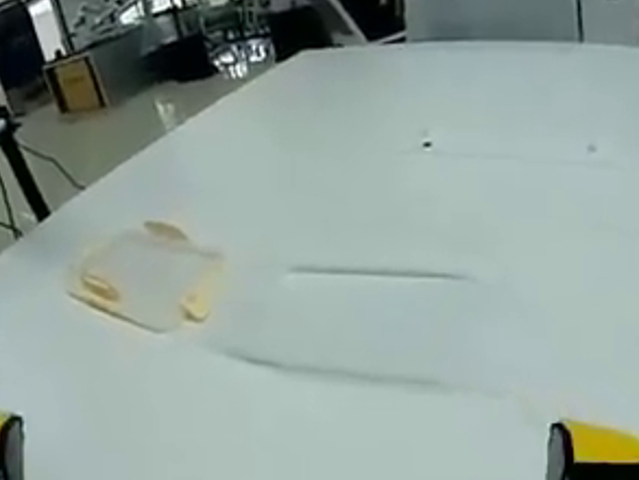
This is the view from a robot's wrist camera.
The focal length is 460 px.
1. At what distance from the camera does the surface at (42,452) appear? [cm] Round it.
27
2. Estimate the camera's range to the surface at (502,315). [cm] Round it.
31
3. Of the surface at (539,459) and the surface at (188,238), which sits deeper in the scene?
surface at (188,238)
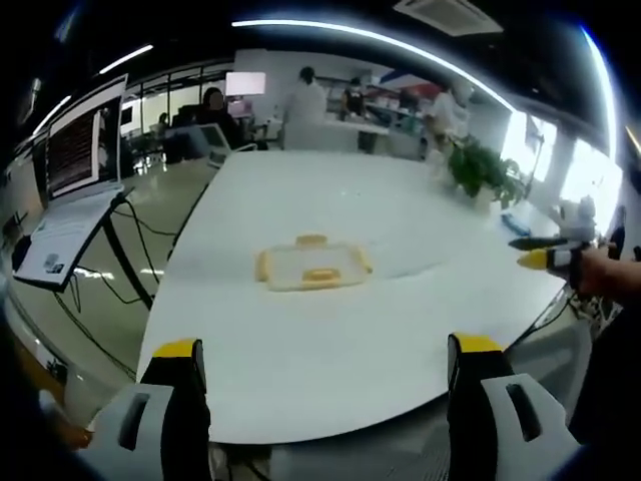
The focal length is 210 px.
4. At what distance from the camera does the surface at (313,394) appear? [cm] Round it.
21
5. Estimate the camera's range to the surface at (452,250). [cm] Round it.
48
6. Of the surface at (297,381) and the surface at (280,157), which sits deeper in the scene?
surface at (280,157)
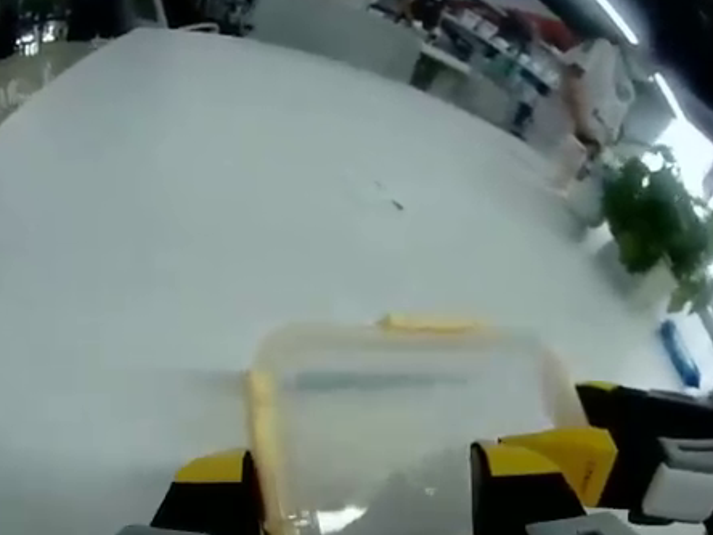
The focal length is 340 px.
7. At what distance from the camera does the surface at (220,351) appear? [cm] Round it.
18
8. Estimate the camera's range to the surface at (391,296). [cm] Round it.
26
9. Of the surface at (659,285) and the surface at (137,118), which sits deeper in the scene?
surface at (659,285)
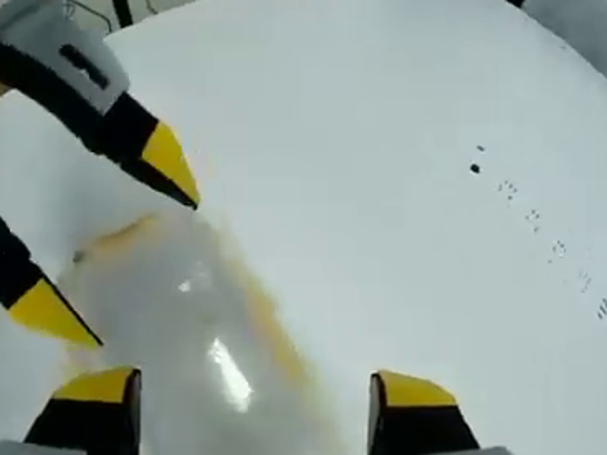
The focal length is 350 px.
10. At what distance from the camera does the surface at (187,187) appear? [cm] Round it.
16
11. Estimate the camera's range to the surface at (136,282). [cm] Round it.
24
12. Of the surface at (220,176) and the surface at (315,103), which sits deeper in the scene?
surface at (315,103)
